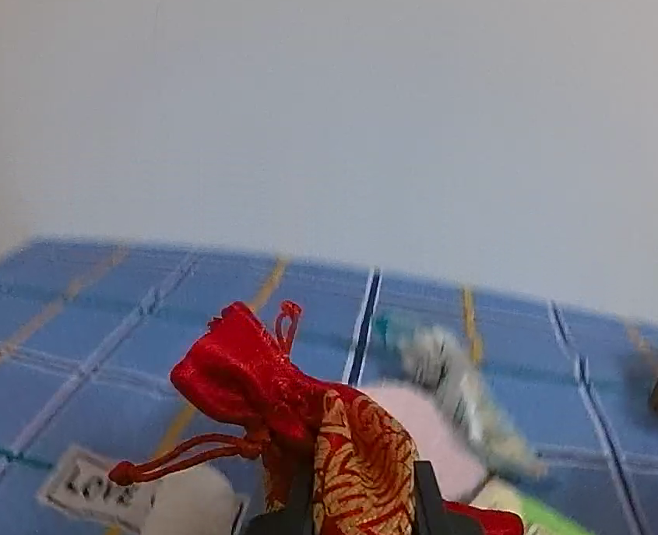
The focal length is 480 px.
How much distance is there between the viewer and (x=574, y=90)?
0.327 metres

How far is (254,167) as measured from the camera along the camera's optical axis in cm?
39.7

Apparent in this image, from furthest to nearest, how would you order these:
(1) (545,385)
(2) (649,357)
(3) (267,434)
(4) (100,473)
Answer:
(2) (649,357) → (1) (545,385) → (4) (100,473) → (3) (267,434)

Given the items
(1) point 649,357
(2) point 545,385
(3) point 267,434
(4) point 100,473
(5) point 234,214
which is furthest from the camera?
(5) point 234,214

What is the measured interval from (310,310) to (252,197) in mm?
124

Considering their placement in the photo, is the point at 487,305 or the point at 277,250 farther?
the point at 277,250

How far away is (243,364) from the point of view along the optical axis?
12.0cm

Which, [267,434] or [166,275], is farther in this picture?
[166,275]

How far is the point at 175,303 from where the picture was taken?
33.7 cm

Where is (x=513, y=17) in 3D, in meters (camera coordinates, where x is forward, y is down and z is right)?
(0.317, -0.201, 0.136)

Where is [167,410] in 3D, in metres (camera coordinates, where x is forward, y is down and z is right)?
(0.233, 0.072, -0.085)

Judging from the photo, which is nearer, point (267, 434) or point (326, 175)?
point (267, 434)

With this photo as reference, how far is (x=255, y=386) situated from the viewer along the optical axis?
11.8cm

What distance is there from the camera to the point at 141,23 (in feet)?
1.199

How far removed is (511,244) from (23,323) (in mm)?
388

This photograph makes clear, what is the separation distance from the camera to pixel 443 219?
384 mm

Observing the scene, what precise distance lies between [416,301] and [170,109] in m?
0.268

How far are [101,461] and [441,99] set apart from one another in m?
0.333

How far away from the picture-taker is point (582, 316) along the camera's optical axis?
37.3cm

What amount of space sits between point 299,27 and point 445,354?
10.92 inches

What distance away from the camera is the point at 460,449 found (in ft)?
0.592

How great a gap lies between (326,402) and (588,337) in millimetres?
306

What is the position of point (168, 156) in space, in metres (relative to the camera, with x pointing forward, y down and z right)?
(0.405, -0.103, -0.142)
